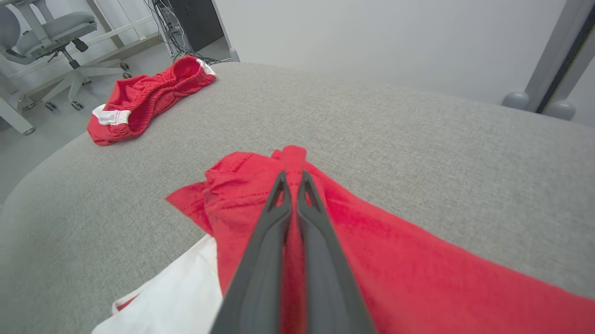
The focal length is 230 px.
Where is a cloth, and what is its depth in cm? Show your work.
Pixel: (145, 94)
Edges: (90, 135), (196, 58)
Size in pixels = sqrt((196 - 90)^2 + (135 - 58)^2) = 131 px
Physical size: about 20.5 cm
Depth = focal length * physical size / size in pixels = 230 * 20.5 / 131 = 36.0 cm
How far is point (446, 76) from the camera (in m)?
0.482
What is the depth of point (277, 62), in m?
0.825
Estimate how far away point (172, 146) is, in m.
0.272
